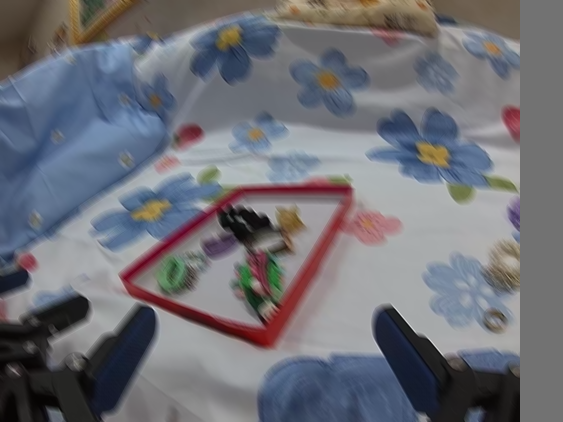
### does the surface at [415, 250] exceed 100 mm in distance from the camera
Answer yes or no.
Yes.

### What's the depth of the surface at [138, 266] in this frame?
307 mm.

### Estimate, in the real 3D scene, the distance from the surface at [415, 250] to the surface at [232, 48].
641 mm.

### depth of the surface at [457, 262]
220 mm.

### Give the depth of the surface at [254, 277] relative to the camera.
235 mm.

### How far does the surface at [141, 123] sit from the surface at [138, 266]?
610 mm.

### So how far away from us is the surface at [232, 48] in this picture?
602 mm.

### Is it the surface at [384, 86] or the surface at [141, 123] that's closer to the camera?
The surface at [384, 86].

